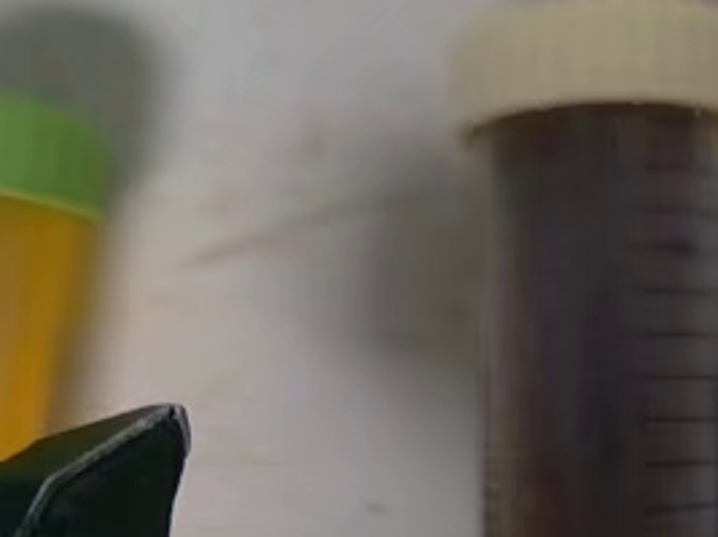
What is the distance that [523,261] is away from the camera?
4.35 inches

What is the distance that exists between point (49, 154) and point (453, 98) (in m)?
0.046

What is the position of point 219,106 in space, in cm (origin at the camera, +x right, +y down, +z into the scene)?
(-1.8, -2.1, 14.1)

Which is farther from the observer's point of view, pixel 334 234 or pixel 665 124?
pixel 334 234

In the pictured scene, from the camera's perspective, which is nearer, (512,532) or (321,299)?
(512,532)

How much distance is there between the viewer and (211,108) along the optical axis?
141mm

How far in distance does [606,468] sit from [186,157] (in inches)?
2.71

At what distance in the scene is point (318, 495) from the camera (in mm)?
130

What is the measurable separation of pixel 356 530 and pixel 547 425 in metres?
0.033

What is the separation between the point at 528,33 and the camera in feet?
0.367

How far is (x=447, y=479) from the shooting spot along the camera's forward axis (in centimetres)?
12.7

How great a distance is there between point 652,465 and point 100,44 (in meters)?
0.090

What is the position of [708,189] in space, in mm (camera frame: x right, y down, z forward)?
(37, -8, 110)

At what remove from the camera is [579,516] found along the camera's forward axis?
10.5cm

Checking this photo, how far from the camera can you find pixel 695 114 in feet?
0.360

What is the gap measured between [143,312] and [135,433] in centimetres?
5.2

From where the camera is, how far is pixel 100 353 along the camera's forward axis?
0.457 ft

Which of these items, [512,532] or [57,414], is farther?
[57,414]

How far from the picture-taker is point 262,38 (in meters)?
0.141

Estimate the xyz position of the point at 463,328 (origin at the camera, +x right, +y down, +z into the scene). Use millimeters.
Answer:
(13, 8, 130)

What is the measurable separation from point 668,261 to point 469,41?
34mm
